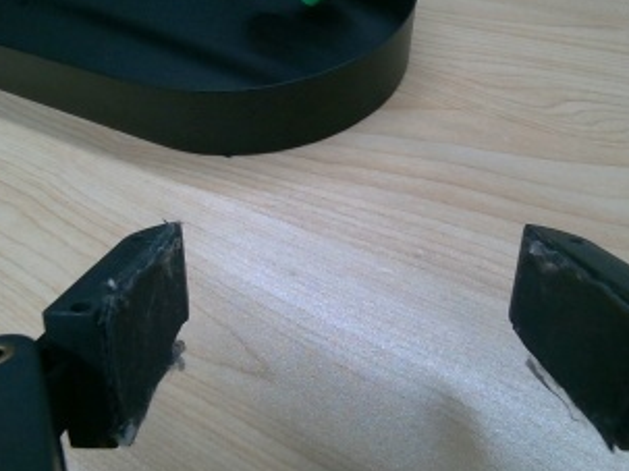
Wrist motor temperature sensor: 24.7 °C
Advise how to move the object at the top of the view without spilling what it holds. Keep it level and move slowly.
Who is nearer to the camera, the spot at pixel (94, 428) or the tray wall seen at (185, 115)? The spot at pixel (94, 428) is closest.
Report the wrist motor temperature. 24.7 °C
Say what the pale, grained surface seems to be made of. It seems to be made of wood or a wood-look laminate.
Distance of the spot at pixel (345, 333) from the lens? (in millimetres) Depth: 132 mm.
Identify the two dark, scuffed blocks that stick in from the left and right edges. They are the fingers of the gripper.
